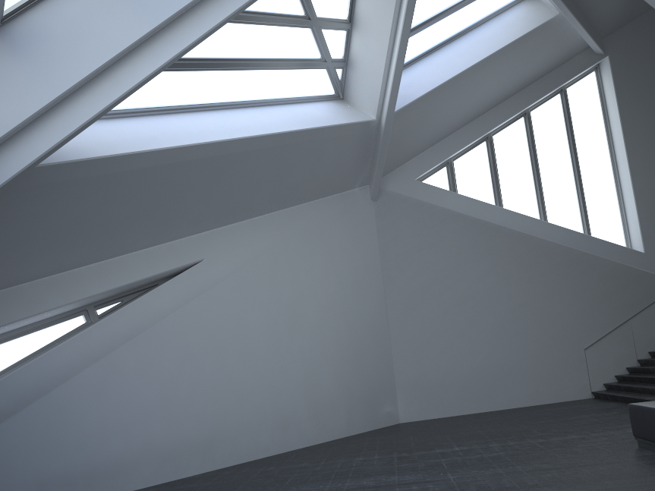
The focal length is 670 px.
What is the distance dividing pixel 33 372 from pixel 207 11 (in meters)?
5.45

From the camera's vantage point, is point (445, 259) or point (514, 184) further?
point (514, 184)

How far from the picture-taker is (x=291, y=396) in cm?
1323

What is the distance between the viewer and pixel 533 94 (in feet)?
61.5

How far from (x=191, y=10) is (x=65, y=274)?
4280mm

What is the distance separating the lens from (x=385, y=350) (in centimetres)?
1632

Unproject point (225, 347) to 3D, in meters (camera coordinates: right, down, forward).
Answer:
(-1.82, 1.82, 12.06)

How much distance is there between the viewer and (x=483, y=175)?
734 inches

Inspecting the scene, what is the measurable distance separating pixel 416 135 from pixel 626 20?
8002 mm

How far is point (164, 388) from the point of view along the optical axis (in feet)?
35.4

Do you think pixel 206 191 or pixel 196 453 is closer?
pixel 196 453

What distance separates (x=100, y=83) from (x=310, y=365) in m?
7.42

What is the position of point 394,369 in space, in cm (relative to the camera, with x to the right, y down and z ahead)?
(164, 304, 1644)

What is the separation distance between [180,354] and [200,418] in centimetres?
115

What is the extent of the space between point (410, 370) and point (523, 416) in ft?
9.95

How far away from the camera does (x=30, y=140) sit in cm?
815

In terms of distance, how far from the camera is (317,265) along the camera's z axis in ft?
48.4

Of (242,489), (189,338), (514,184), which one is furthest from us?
(514,184)

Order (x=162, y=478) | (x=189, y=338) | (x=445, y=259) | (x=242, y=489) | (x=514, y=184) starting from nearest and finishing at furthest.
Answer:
(x=242, y=489) < (x=162, y=478) < (x=189, y=338) < (x=445, y=259) < (x=514, y=184)

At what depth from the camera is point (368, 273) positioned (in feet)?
53.7

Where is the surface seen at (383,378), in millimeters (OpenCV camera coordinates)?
(1345, 3178, 16007)

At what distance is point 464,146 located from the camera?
59.1ft
